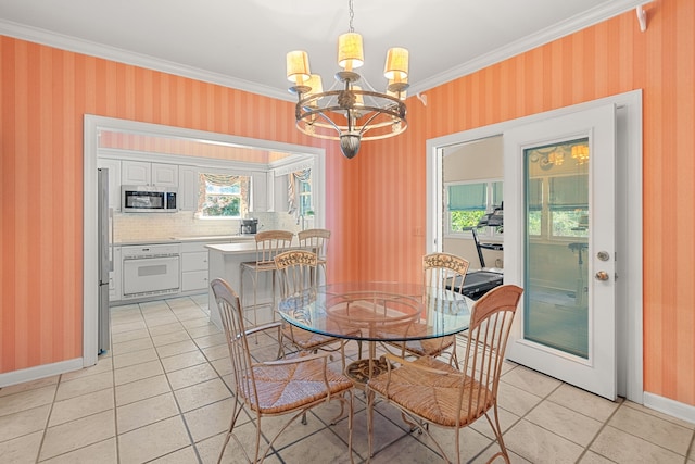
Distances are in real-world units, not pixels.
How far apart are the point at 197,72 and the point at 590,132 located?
3.59m

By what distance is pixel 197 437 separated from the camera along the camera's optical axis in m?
1.98

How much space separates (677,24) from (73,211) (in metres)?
4.74

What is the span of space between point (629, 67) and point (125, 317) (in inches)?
229

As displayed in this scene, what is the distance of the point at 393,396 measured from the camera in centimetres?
165

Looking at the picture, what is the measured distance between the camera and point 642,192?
2.30 meters

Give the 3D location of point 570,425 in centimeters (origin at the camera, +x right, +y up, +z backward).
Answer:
(139, -121, -208)

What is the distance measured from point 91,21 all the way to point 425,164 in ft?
10.7

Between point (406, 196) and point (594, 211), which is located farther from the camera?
point (406, 196)

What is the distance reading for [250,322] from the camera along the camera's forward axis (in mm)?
3842

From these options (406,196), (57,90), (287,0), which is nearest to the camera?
(287,0)

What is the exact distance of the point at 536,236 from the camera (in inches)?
112

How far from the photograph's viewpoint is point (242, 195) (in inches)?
267

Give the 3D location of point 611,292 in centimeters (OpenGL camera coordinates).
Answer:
(185, -43, -233)

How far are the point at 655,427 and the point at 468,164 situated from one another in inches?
197

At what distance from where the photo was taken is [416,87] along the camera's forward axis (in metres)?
3.85

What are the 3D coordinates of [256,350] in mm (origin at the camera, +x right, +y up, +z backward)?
(-894, -1167, -3285)

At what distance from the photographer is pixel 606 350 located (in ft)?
7.73

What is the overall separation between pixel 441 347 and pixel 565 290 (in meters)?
1.25

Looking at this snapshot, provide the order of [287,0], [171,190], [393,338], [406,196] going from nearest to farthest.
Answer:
[393,338] → [287,0] → [406,196] → [171,190]

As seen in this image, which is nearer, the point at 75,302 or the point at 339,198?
the point at 75,302

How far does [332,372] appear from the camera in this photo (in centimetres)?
186

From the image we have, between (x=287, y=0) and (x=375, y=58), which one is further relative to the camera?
(x=375, y=58)
